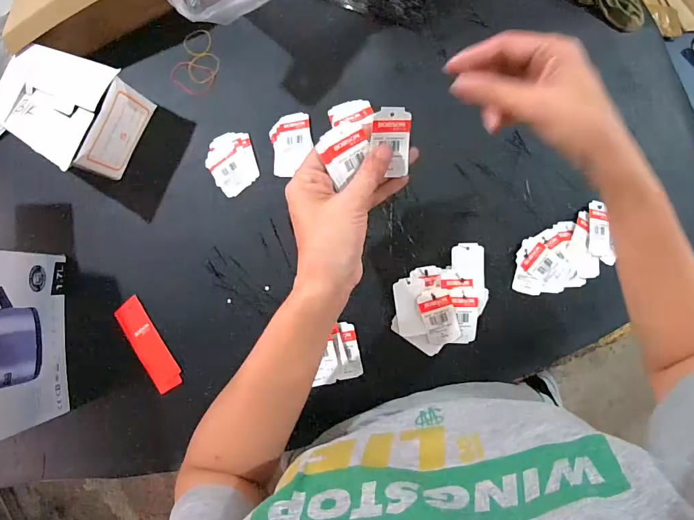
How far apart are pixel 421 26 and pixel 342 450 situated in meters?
0.432

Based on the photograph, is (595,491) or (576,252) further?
(576,252)

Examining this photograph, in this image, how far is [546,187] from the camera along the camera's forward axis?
390 mm

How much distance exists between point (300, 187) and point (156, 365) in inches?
10.71

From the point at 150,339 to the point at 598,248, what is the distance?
496mm

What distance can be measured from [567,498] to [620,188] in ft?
0.643

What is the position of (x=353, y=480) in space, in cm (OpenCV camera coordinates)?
(0.1, 13.3, 22.6)

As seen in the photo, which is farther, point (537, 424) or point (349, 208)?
point (349, 208)

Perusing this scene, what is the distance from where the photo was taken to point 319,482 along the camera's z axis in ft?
0.759

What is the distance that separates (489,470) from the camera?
0.217 m

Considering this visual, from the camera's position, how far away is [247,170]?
0.425 meters

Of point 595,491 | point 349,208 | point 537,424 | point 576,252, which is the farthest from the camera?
point 576,252

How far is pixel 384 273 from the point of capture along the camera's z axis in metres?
0.409

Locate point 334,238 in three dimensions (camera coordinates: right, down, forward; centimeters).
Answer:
(-0.9, -1.5, 28.9)

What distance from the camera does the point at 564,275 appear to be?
1.270ft

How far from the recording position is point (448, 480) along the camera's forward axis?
217 millimetres

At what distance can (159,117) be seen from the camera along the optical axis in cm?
44.1

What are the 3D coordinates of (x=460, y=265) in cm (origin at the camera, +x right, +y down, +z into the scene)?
(11.0, 0.5, 39.4)

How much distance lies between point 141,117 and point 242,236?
19.3cm

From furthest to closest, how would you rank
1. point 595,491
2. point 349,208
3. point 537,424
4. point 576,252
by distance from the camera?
point 576,252 → point 349,208 → point 537,424 → point 595,491

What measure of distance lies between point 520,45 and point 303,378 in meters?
0.294

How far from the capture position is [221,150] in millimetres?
428
